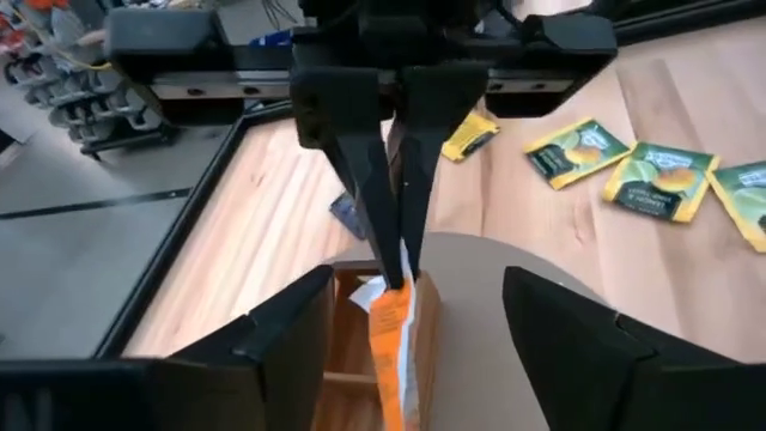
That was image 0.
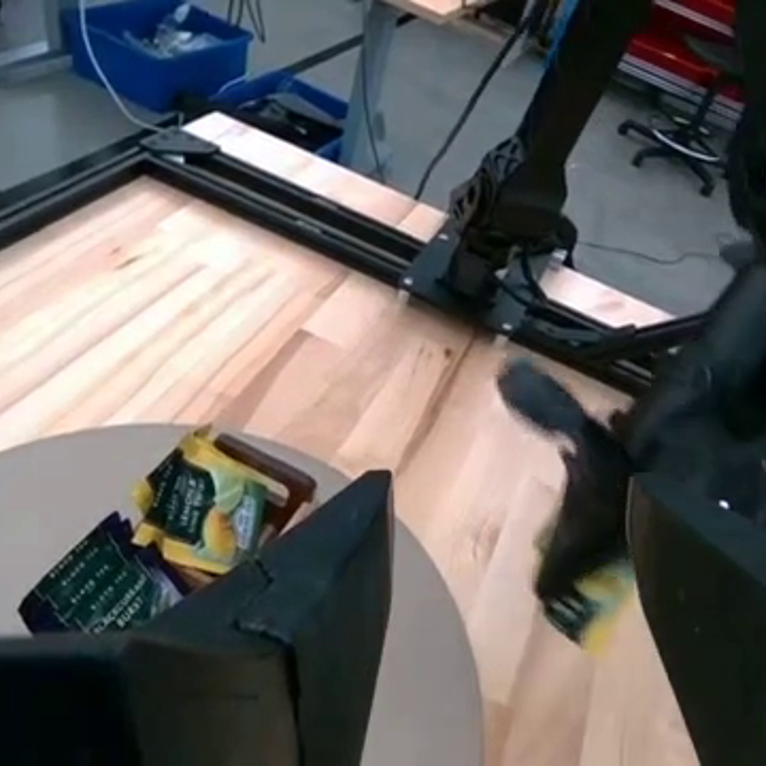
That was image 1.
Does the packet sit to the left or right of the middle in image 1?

left

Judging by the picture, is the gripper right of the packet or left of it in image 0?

left

